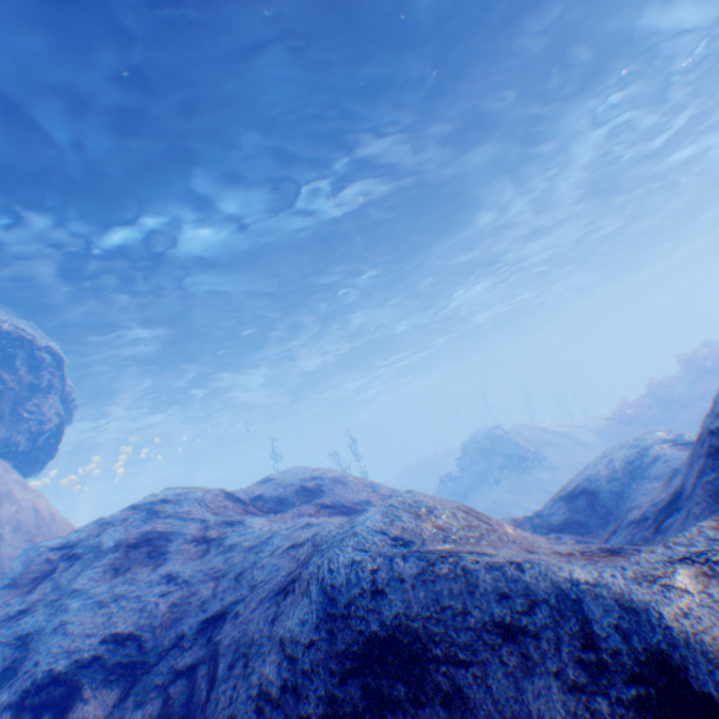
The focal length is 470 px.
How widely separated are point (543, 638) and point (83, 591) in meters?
5.30

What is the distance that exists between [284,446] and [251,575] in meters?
67.0

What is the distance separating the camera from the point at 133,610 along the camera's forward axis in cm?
508

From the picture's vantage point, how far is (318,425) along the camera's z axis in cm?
6253

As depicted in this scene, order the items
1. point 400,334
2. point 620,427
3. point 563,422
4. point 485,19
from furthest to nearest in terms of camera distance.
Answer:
point 400,334
point 563,422
point 620,427
point 485,19

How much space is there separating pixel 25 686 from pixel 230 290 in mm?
14269

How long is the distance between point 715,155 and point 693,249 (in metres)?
24.4

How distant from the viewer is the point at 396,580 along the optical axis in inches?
131

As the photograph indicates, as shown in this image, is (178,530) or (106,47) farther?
(106,47)

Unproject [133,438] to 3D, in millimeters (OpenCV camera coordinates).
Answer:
(-15649, 5396, 31309)

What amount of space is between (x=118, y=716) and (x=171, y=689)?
0.59 m

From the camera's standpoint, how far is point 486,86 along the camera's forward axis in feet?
40.4

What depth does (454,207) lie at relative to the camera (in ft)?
59.5

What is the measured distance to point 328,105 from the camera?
10715 millimetres

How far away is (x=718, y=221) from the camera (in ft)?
123

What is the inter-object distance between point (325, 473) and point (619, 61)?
14.2 m

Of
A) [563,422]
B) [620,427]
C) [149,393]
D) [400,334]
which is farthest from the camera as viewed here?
[400,334]

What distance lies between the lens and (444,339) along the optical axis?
40.8 m

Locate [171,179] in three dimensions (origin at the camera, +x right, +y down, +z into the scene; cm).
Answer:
(-464, -442, 1094)

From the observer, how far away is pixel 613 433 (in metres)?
21.1

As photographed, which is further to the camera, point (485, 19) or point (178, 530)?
point (485, 19)

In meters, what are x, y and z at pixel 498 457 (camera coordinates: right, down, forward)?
(6.43, 4.55, 22.62)

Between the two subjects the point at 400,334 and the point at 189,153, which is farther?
the point at 400,334
